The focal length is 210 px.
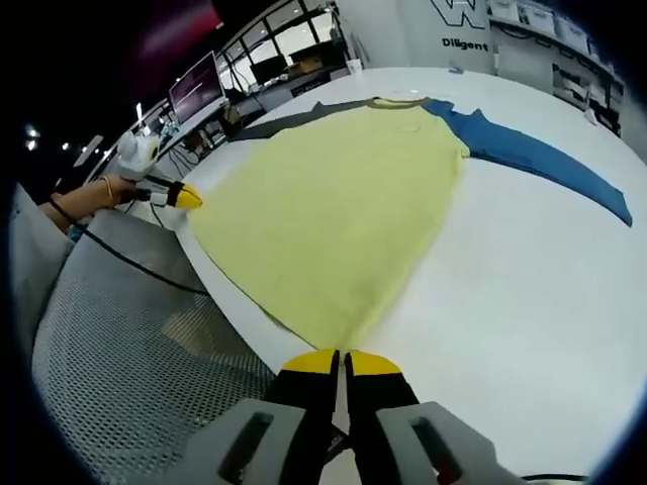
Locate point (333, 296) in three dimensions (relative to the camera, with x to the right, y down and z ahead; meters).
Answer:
(-0.002, 0.031, 0.148)

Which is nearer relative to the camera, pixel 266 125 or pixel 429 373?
pixel 429 373

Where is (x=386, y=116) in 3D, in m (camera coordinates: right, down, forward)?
(0.088, -0.233, 0.307)

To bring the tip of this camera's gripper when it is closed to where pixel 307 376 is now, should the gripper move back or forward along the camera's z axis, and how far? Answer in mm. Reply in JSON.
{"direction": "back", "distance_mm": 49}

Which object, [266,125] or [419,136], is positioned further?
[266,125]

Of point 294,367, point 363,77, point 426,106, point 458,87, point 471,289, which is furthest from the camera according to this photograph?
point 363,77

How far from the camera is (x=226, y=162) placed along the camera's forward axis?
422mm

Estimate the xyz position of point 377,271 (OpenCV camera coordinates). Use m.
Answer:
(0.030, 0.014, 0.149)

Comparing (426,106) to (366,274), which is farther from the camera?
(426,106)

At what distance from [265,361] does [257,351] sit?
1.1 centimetres

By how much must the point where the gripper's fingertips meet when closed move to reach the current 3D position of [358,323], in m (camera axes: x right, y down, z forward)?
(0.003, -0.009, 0.003)

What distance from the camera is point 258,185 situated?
282mm

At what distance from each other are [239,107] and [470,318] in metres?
3.27

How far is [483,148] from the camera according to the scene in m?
0.19

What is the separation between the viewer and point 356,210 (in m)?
0.19

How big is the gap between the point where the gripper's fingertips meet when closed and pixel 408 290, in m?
0.05

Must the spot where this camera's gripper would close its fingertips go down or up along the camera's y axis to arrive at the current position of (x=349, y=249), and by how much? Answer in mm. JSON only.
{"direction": "up", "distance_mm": 58}

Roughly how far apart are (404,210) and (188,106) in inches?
39.74

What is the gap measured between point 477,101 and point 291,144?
0.42 metres

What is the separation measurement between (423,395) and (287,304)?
0.11 meters

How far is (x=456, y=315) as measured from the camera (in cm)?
11.5

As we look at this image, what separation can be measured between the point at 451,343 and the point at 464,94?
553 mm

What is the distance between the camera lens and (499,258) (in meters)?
0.12

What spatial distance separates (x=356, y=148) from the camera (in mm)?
260

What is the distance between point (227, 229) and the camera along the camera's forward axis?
0.24 meters

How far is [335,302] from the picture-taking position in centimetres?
14.5

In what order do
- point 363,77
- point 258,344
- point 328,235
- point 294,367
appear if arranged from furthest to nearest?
point 363,77, point 328,235, point 258,344, point 294,367
